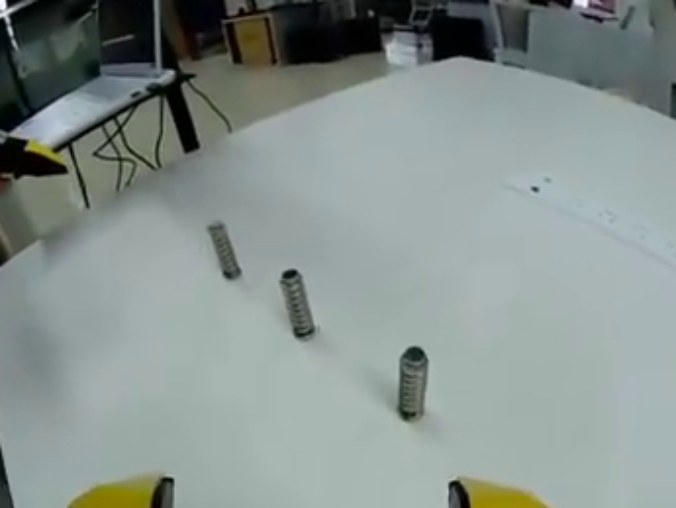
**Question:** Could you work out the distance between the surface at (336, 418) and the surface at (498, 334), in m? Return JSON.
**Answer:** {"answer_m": 0.133}

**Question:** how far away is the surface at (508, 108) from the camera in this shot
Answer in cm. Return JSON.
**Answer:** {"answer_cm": 67.1}

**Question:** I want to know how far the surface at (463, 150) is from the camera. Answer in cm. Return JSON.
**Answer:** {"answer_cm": 53.5}

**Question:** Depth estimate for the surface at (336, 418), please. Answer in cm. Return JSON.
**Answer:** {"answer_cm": 24.4}

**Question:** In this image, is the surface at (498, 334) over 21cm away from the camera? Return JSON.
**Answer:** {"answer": true}

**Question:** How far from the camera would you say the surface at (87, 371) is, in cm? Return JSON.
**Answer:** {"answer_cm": 29.3}

